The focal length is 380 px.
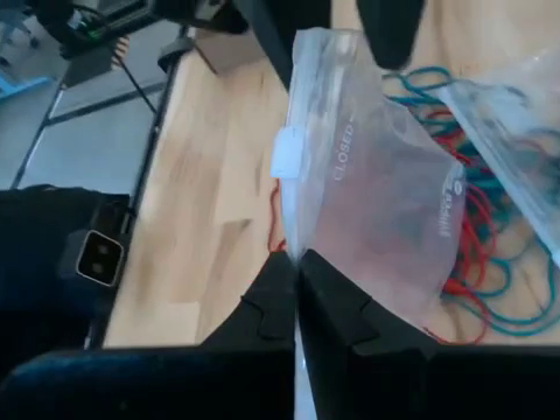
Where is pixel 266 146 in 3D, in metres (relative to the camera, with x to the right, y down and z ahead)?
(-0.013, -0.061, 0.364)

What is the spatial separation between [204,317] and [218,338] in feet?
0.83

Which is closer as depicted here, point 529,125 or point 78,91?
point 529,125

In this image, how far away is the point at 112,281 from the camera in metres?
0.34

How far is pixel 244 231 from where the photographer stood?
0.33m

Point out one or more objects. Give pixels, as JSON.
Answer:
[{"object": "clear zip bag", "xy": [371, 187]}]

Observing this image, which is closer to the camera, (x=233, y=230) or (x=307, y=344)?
(x=307, y=344)

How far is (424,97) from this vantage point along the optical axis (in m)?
0.32

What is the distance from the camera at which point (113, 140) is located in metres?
1.86

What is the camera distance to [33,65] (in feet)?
8.71

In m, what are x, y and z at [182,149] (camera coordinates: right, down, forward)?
(-0.108, -0.066, 0.414)

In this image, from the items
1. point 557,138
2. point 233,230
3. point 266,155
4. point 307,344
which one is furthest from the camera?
point 266,155

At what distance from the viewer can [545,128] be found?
0.26m

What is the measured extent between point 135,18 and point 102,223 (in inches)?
16.27

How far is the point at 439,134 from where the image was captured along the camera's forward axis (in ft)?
0.96

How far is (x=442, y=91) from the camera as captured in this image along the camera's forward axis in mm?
304

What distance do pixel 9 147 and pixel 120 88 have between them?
0.89 meters

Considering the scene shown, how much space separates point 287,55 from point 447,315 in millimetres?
188
